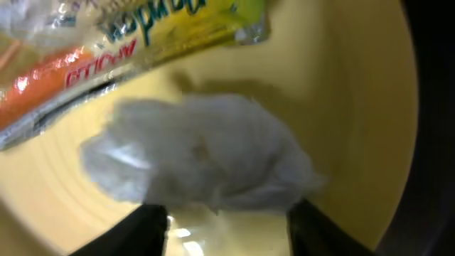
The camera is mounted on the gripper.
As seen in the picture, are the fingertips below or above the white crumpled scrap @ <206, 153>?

below

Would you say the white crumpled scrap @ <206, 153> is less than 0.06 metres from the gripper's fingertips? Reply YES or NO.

YES

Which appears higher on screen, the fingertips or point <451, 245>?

the fingertips

